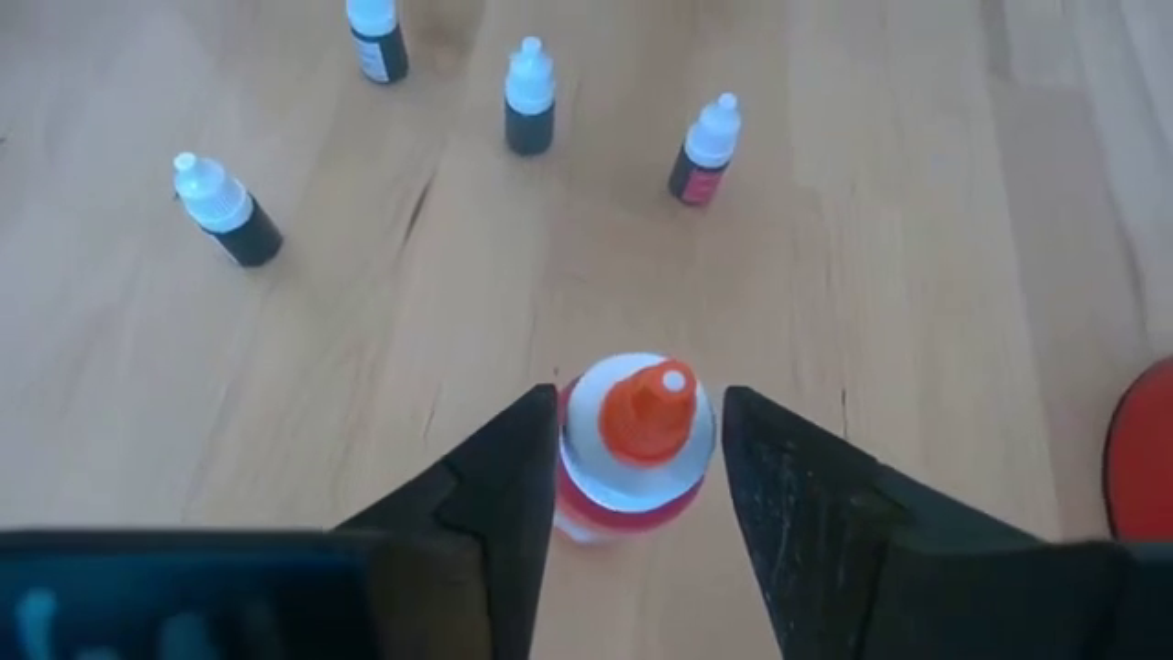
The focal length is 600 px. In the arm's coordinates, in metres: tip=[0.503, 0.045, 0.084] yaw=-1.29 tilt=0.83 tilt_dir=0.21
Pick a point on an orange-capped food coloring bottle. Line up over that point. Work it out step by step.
Orange-capped food coloring bottle: at (633, 440)
Where the gripper would land: (646, 430)
Gap right in the image ≈ -0.004 m
Gap up in the image ≈ -0.003 m
Image right, in the arm's axes = (cos(yaw), sin(yaw)) = (cos(-1.29), sin(-1.29)) = (0.277, -0.961)
Image up, in the arm's axes = (-sin(yaw), cos(yaw)) = (0.961, 0.277)
Move = gap right · image right + gap up · image up = -0.004 · (0.277, -0.961) + (-0.003) · (0.961, 0.277) = (-0.004, 0.003) m
Goal = tip + move = (0.503, 0.045) + (-0.004, 0.003) = (0.499, 0.048) m
Length of the move = √((-0.004)² + 0.003²) = 0.005 m
Already lined up (within 0.02 m)? 0.005 < 0.02, so yes
